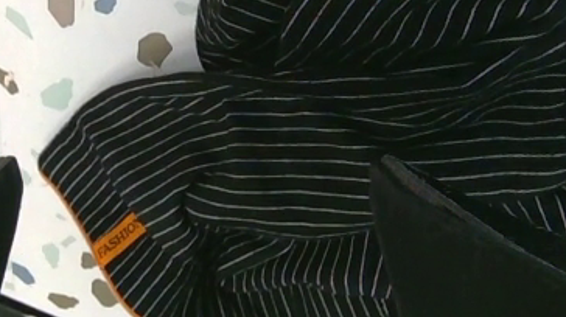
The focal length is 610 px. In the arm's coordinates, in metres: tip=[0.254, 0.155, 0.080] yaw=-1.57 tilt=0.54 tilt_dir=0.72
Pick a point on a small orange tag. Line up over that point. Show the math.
Small orange tag: at (131, 230)
Spot straight below the gripper: (246, 89)
Error right in the picture ≈ -0.046 m
Error up in the picture ≈ -0.074 m
Picture right, in the arm's axes = (cos(yaw), sin(yaw)) = (cos(-1.57), sin(-1.57)) = (0.001, -1.000)
Picture up, in the arm's axes = (-sin(yaw), cos(yaw)) = (1.000, 0.001)
Move = error right × picture right + error up × picture up = -0.046 × (0.001, -1.000) + (-0.074) × (1.000, 0.001) = (-0.074, 0.046) m
Goal = tip + move = (0.254, 0.155) + (-0.074, 0.046) = (0.180, 0.201) m
Distance to move = √((-0.074)² + 0.046²) = 0.087 m
Already lined up (within 0.02 m)? 0.087 ≥ 0.02, so no
